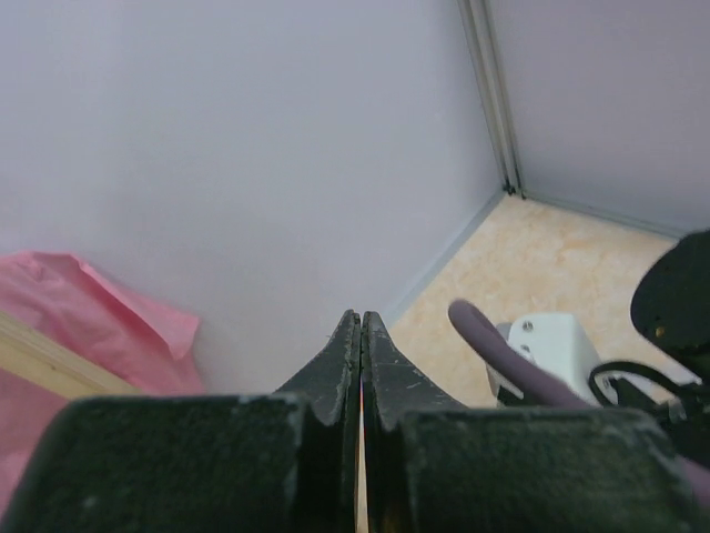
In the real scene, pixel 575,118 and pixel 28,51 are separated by 66.1 centimetres, point to point.
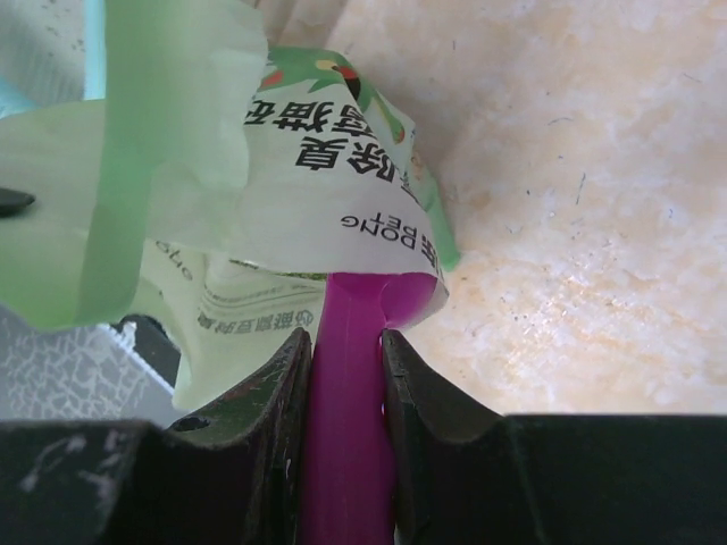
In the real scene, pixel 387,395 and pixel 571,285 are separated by 30.7 centimetres, point to point.
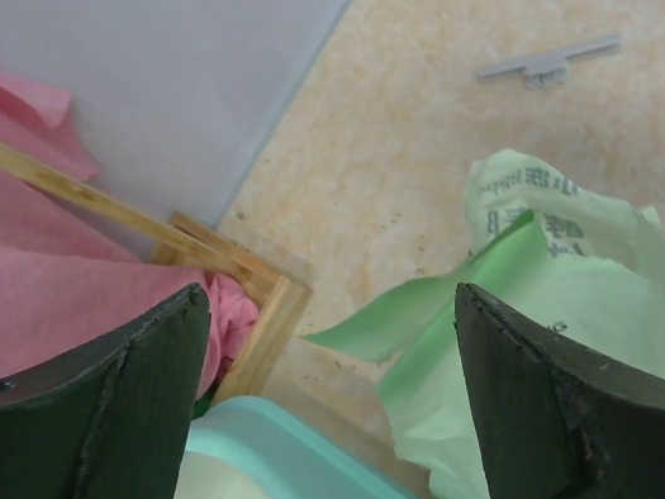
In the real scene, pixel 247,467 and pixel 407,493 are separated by 12.8 centimetres, point to point.
